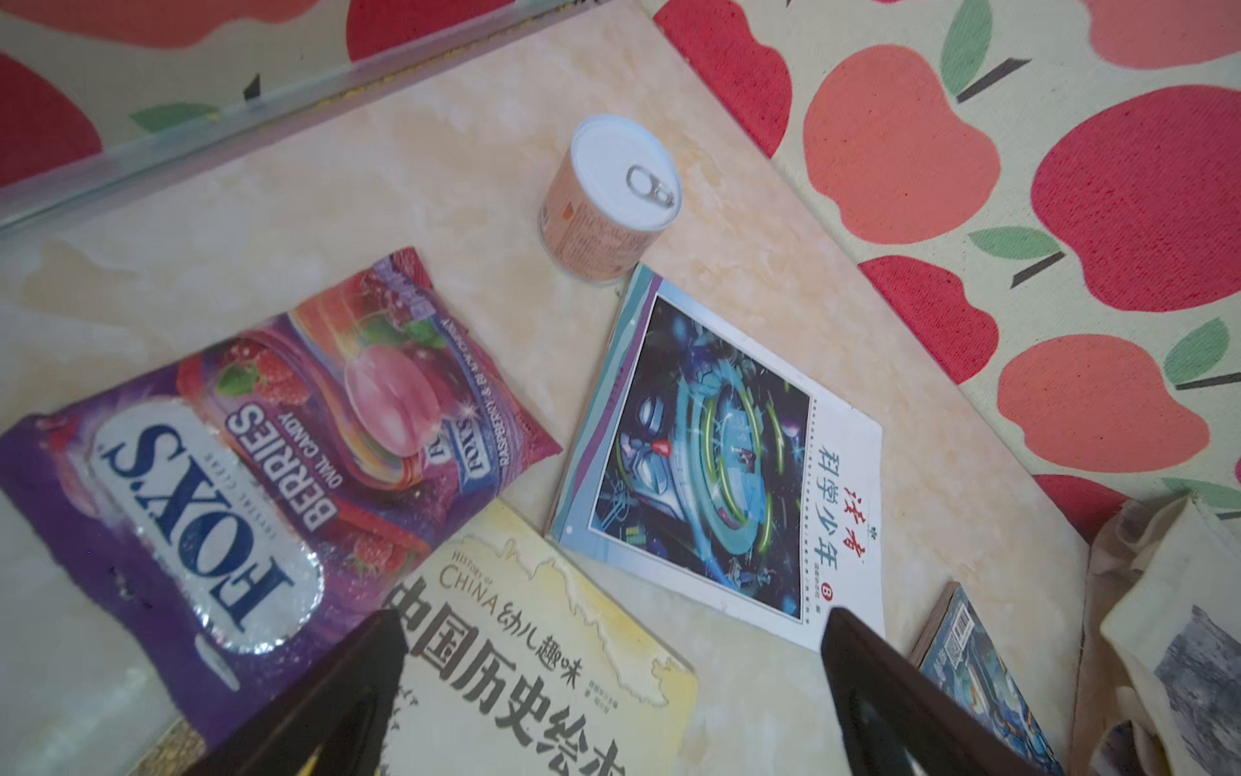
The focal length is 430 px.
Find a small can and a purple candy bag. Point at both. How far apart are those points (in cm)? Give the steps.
Small can: at (611, 194), depth ≈ 25.1 cm
Purple candy bag: at (254, 457), depth ≈ 16.9 cm
Offset in the image plane ≈ 18.9 cm
Depth offset = 25.1 - 16.9 = 8.2 cm
Distance = √(offset in the image plane² + depth offset²) = √(18.9² + 8.2²) = 20.6 cm
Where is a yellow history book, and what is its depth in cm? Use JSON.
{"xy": [537, 657], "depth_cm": 21.4}
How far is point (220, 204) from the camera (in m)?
0.214
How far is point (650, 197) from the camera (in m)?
0.264
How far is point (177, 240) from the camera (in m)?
0.201
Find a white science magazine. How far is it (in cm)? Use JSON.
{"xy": [711, 457], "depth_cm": 29.5}
